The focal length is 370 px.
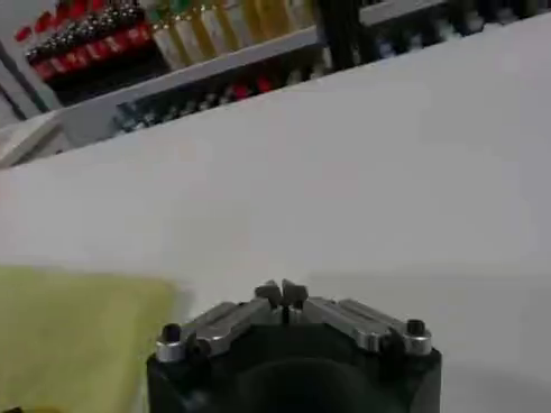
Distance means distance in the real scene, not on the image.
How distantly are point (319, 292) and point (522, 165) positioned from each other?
0.171 m

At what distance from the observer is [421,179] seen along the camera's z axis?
0.288 metres

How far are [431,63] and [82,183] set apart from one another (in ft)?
1.540

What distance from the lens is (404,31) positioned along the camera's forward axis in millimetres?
1047

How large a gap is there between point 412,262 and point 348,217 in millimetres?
64

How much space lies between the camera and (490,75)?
365 mm

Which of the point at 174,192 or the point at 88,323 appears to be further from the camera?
the point at 174,192

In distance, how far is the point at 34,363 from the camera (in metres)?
0.269

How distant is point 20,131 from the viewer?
35.32 inches

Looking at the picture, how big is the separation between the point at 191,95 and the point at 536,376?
4.287ft

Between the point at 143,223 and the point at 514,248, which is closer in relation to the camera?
the point at 514,248

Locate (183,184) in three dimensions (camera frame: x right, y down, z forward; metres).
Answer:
(-0.101, -0.024, 0.410)

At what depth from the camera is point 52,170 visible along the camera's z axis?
0.592 meters

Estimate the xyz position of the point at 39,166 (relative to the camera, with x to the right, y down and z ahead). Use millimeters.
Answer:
(-403, -68, 628)

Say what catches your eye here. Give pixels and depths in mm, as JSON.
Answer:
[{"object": "T-shirt", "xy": [33, 336], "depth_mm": 288}]

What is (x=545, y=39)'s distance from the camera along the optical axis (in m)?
0.380

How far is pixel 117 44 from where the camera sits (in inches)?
40.90

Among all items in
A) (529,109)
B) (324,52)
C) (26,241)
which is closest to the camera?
(529,109)
